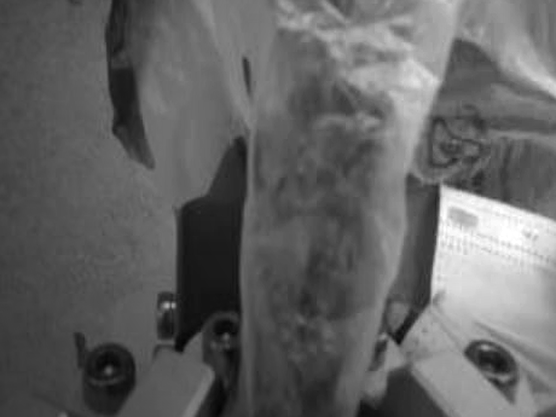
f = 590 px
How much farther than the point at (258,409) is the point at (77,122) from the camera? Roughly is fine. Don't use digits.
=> thirty-five centimetres
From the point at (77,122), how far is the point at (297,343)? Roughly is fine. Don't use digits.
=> thirty-nine centimetres
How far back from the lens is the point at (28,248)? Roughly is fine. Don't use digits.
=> forty-one centimetres
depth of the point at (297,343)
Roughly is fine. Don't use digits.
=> nine centimetres
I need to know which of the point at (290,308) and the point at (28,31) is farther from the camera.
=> the point at (28,31)
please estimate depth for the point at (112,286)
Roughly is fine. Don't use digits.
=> forty-three centimetres
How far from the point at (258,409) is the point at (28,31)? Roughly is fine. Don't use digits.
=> forty-one centimetres
